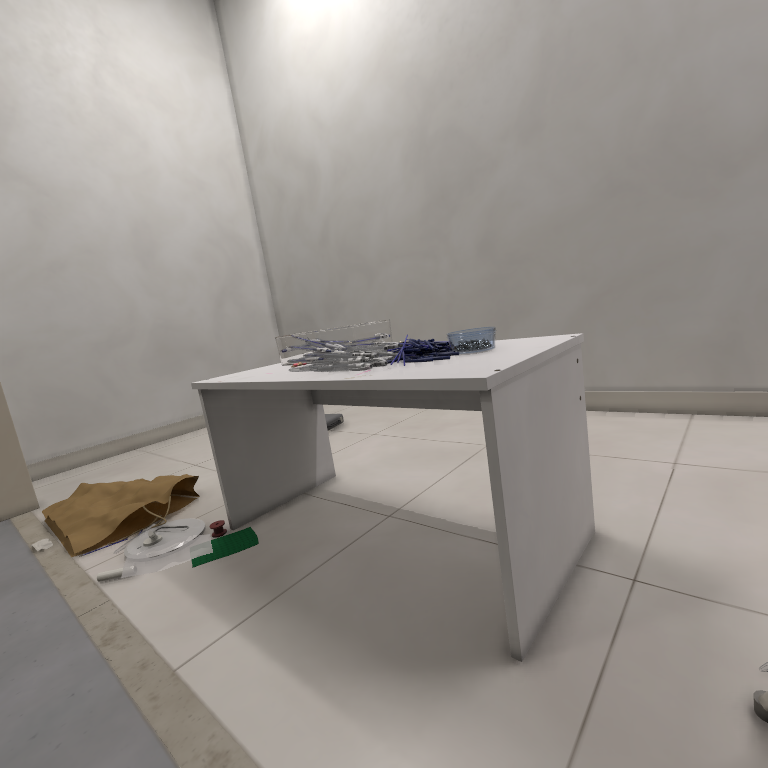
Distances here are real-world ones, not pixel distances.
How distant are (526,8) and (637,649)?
191.8cm

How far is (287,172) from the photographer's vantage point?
2.429 metres

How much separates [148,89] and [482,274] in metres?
2.095

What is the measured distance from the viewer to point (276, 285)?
2740mm

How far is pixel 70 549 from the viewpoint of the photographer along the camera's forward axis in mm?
1110

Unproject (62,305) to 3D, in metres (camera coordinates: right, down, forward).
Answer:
(-1.524, -0.372, 1.950)

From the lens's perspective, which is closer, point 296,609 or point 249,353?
point 296,609

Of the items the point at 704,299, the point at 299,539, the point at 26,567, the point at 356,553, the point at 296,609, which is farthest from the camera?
the point at 704,299

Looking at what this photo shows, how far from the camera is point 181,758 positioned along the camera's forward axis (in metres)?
0.502

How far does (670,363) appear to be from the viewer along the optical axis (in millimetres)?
1414

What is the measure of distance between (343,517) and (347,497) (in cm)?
11.8

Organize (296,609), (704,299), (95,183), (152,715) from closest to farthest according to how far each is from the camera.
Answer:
(152,715), (296,609), (704,299), (95,183)

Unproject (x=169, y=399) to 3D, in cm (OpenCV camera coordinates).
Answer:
(-120.3, 8.7, 230.7)

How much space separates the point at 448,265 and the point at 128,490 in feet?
5.031

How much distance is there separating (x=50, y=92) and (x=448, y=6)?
1.842 m

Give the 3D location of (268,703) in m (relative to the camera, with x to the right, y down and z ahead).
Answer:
(-0.157, 0.434, 0.559)

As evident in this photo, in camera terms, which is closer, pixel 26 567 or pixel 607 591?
pixel 607 591

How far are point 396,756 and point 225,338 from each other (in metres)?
2.421

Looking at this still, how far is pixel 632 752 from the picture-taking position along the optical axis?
434 millimetres

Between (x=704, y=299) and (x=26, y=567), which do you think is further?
(x=704, y=299)

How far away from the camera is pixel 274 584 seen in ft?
2.693

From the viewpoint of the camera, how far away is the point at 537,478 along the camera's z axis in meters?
0.605

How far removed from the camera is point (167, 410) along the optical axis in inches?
90.50
